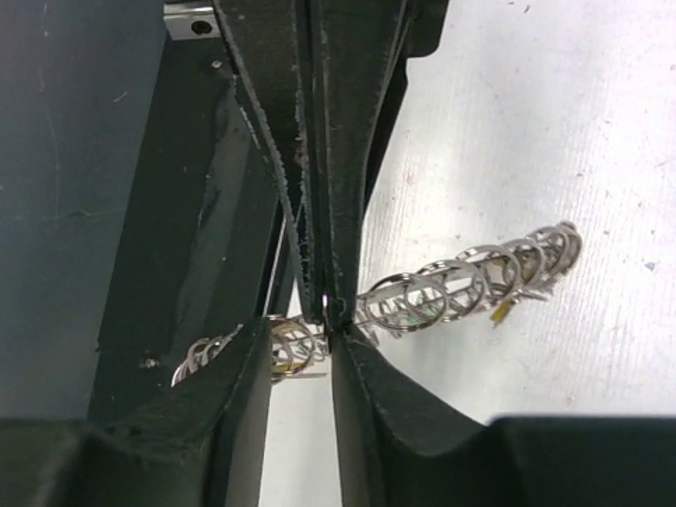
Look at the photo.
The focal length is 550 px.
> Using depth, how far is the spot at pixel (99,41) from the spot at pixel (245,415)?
~47.5 cm
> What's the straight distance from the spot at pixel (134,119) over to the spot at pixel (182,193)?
~8.4 cm
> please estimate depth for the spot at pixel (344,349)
~12.6 cm
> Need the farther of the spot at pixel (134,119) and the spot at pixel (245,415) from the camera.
the spot at pixel (134,119)
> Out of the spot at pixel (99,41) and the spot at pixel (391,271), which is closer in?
the spot at pixel (391,271)
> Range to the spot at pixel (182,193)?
~43.4 cm
